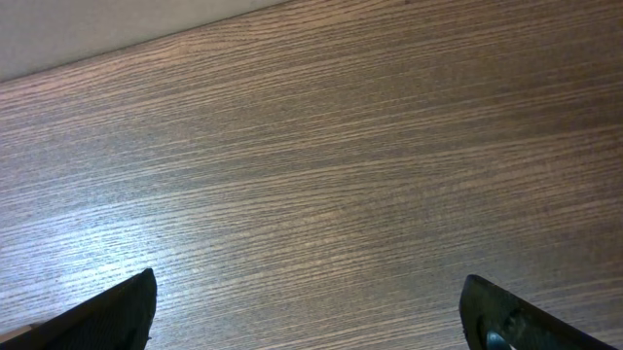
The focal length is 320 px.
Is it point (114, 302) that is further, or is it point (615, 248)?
point (615, 248)

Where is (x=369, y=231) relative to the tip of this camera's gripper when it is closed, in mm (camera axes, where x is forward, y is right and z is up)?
(101, 38, -1)

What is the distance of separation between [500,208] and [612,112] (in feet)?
0.31

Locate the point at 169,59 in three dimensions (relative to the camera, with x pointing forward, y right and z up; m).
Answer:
(0.215, -0.095, 0.078)

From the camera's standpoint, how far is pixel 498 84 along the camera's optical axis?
0.667 ft

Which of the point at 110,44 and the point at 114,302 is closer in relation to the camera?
the point at 114,302

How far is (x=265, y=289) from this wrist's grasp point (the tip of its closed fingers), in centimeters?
10.9

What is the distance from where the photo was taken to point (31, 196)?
0.21 meters

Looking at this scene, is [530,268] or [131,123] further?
[131,123]

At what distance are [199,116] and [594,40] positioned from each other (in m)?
0.26

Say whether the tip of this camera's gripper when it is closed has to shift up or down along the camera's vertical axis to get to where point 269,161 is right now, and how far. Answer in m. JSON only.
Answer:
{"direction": "up", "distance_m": 0.043}

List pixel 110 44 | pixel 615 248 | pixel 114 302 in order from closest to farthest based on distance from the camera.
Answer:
pixel 114 302 → pixel 615 248 → pixel 110 44

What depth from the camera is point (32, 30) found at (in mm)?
207

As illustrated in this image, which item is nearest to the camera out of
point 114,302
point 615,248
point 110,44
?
point 114,302

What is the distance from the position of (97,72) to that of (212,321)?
184mm

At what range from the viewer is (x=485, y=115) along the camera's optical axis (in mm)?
201

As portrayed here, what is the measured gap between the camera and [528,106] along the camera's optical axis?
20.1 centimetres

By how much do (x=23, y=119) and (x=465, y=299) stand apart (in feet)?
0.92

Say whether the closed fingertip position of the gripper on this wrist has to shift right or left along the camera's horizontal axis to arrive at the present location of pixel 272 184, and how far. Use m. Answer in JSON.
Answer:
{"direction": "left", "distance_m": 0.023}

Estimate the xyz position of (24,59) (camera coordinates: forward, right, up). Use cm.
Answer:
(21.3, -19.3, 7.8)

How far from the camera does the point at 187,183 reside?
204mm

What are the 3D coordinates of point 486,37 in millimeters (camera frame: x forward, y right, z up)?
(207, 118, 90)

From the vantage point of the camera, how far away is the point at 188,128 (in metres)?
0.21

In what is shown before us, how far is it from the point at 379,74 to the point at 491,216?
114 millimetres

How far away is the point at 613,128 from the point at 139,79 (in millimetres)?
310

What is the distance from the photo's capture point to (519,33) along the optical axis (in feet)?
0.68

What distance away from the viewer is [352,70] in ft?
0.68
